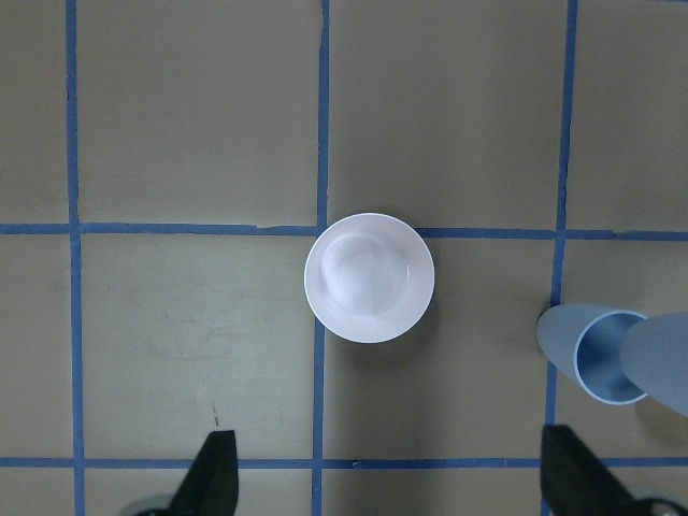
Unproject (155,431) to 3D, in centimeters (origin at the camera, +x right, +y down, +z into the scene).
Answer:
(-19.2, 17.2, 49.9)

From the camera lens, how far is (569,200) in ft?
1.624

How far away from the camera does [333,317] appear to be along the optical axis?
47.0 cm

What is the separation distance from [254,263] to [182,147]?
0.428 ft

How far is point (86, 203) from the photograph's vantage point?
47.9cm

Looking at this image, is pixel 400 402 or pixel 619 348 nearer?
pixel 619 348

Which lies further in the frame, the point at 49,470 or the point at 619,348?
the point at 49,470

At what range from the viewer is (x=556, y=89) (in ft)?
1.595

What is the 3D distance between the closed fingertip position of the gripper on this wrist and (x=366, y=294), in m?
0.332

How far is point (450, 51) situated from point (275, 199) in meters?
0.221

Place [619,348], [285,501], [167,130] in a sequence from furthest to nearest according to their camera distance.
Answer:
1. [285,501]
2. [167,130]
3. [619,348]

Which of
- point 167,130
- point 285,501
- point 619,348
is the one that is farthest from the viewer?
point 285,501

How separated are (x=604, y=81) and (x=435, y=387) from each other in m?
0.346

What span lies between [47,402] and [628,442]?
592 mm

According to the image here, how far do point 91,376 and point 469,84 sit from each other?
1.536ft

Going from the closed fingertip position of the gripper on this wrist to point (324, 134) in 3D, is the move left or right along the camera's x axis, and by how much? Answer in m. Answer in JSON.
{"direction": "left", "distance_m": 0.034}

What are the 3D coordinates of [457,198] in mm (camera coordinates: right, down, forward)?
(109, -61, 491)

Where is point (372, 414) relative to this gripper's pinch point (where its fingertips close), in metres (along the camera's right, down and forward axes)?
(0.014, 0.099, 0.345)

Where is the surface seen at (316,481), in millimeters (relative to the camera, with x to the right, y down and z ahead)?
(-31, 226, 509)

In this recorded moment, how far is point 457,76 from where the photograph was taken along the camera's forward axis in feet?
1.582

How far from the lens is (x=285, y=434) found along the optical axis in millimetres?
504

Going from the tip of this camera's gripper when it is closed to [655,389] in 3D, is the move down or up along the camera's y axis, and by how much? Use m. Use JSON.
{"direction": "down", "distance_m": 0.037}

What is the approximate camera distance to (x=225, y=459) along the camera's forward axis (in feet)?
0.438

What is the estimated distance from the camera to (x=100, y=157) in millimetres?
476

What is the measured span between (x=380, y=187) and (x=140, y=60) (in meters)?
0.257

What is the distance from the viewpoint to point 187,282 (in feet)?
1.603
